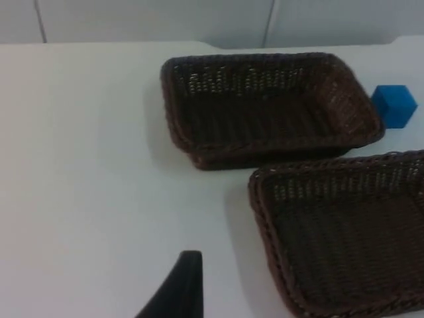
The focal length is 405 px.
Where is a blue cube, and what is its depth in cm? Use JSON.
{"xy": [395, 104], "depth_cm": 62.1}
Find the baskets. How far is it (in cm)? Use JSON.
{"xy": [258, 113], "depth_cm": 62.4}
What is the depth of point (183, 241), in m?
0.486
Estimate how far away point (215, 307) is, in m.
0.439
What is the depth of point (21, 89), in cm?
62.4
